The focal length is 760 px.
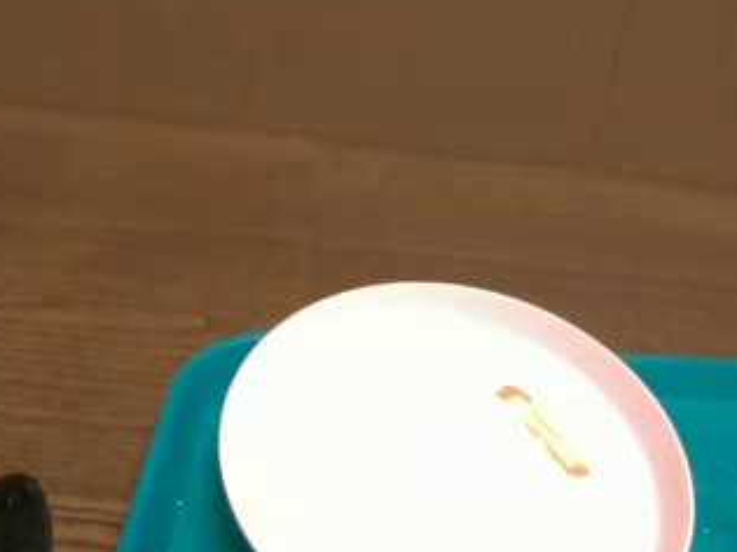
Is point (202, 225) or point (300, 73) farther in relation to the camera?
point (300, 73)

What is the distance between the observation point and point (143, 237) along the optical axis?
459 millimetres

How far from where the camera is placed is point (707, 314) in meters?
0.445

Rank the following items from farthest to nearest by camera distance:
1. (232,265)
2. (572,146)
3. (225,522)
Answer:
1. (572,146)
2. (232,265)
3. (225,522)

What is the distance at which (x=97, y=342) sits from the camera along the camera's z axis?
375 mm

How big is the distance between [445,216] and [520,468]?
0.233m

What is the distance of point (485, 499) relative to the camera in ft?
1.008

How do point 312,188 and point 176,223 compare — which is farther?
point 312,188

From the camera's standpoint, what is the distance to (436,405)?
0.345 meters

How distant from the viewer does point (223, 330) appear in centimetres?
39.2

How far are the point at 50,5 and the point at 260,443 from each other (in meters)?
0.414

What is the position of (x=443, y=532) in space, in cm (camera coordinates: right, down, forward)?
(2.9, 9.8, 29.2)

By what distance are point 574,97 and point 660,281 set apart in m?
0.184

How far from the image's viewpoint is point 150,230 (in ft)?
1.534

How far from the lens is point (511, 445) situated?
32.9cm

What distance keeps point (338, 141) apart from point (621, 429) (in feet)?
1.172

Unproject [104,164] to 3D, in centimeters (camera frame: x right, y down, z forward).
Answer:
(-18.1, -7.7, 53.4)

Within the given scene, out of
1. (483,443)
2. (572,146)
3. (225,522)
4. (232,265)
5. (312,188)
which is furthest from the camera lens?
(572,146)

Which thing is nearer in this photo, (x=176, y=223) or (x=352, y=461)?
(x=352, y=461)

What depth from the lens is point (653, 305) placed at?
44.7 centimetres

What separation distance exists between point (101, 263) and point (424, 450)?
0.718 ft

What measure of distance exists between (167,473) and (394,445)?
9.2cm

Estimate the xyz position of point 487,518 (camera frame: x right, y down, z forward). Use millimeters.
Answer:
(47, 95, 300)
